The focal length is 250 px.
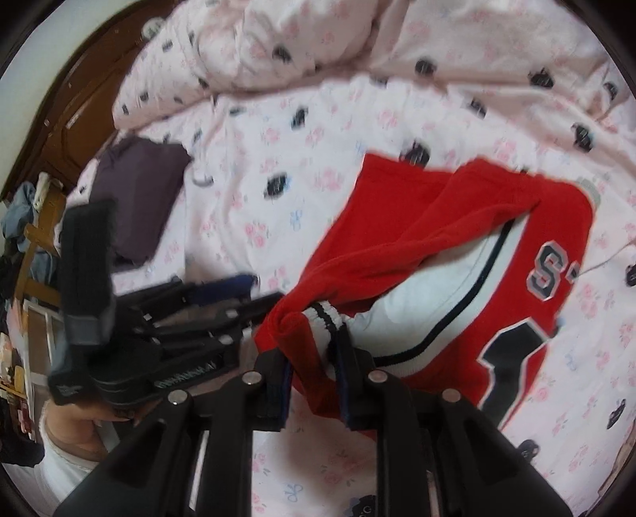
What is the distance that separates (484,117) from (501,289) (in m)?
0.21

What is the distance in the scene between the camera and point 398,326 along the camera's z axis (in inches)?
5.12

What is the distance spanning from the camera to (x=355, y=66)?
28.2 cm

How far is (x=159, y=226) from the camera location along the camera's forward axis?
27.8 cm

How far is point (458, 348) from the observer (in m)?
0.12

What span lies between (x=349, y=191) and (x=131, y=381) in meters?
0.21

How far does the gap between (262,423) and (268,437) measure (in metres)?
0.10

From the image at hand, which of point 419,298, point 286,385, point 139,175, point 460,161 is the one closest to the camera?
point 286,385

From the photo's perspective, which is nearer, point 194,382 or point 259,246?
point 194,382

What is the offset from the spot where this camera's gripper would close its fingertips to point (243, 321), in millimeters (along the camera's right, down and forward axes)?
(-44, -4, 17)

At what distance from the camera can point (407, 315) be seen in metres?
0.13

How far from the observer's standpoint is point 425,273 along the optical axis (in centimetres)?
13.5

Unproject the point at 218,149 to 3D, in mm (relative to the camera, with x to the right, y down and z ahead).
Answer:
(-138, -174, 311)

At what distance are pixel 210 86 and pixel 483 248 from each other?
517 mm

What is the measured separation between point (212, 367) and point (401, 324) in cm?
10.4

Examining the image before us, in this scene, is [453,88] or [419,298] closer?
[419,298]

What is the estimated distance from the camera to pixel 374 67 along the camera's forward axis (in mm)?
243

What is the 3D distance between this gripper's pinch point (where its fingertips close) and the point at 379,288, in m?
0.04

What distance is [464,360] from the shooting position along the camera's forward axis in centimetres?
11.5

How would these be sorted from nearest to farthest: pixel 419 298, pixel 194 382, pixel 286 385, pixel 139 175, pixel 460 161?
pixel 286 385 → pixel 194 382 → pixel 419 298 → pixel 460 161 → pixel 139 175

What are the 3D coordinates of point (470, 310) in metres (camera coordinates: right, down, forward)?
(0.091, 0.024, 0.120)

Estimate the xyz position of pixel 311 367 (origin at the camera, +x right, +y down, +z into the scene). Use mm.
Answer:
(0, 43, 101)

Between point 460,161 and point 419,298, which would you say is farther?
point 460,161

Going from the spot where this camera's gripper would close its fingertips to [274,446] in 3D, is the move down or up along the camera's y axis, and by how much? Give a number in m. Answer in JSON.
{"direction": "down", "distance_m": 0.090}

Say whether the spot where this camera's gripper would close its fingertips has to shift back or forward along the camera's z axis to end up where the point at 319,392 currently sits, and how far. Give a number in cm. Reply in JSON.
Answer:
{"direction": "back", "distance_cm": 2.2}

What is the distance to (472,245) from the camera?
0.419 feet

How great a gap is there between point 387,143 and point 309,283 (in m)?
0.17
